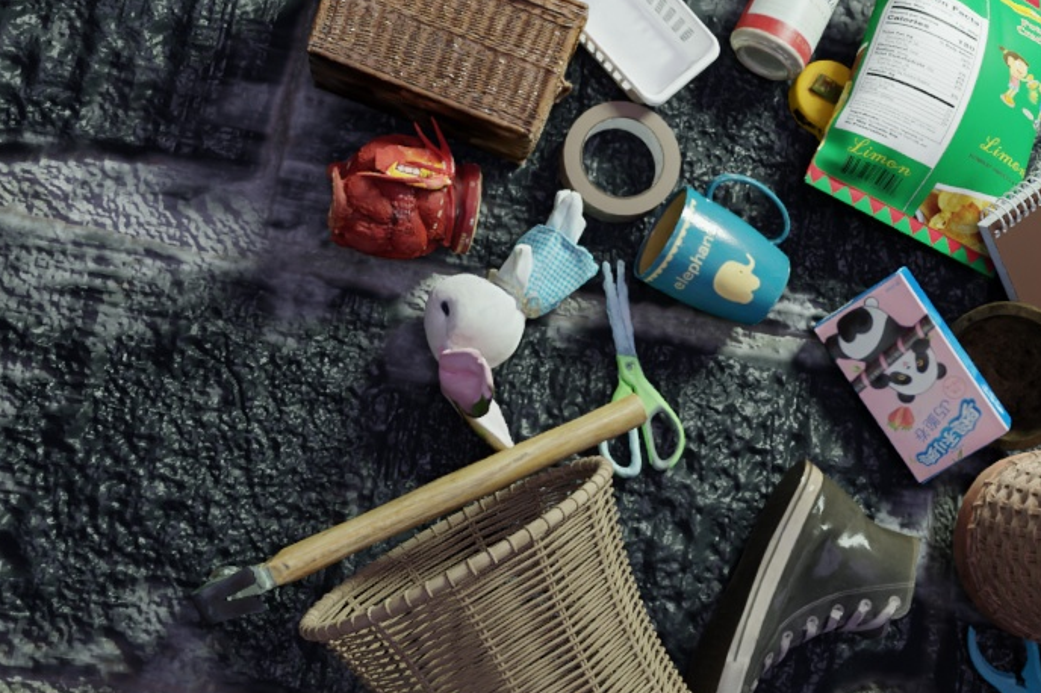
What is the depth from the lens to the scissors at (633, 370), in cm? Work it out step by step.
Edges: (623, 261), (637, 474)
Real span across the line of sight ≈ 16.9 cm
Apparent span = √((637 − 623)² + (474 − 261)²) = 213 px
Focal length ≈ 1390 px
Depth = focal length × real span ÷ apparent span = 1390 × 16.9 ÷ 213 = 110.3 cm
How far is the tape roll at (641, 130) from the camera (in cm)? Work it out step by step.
Edges: (621, 100), (621, 222)
Real span across the line of sight ≈ 9.8 cm
Apparent span = 222 − 100 = 122 px
Depth = focal length × real span ÷ apparent span = 1390 × 9.8 ÷ 122 = 111.7 cm
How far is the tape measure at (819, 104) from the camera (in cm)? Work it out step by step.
Edges: (836, 60), (804, 128)
Real span across the line of sight ≈ 6.3 cm
Apparent span = √((836 − 804)² + (128 − 60)²) = 75 px
Depth = focal length × real span ÷ apparent span = 1390 × 6.3 ÷ 75 = 116.8 cm
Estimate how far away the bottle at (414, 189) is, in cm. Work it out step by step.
Edges: (331, 188), (481, 188)
Real span across the line of sight ≈ 11.2 cm
Apparent span = 481 − 331 = 150 px
Depth = focal length × real span ÷ apparent span = 1390 × 11.2 ÷ 150 = 103.8 cm
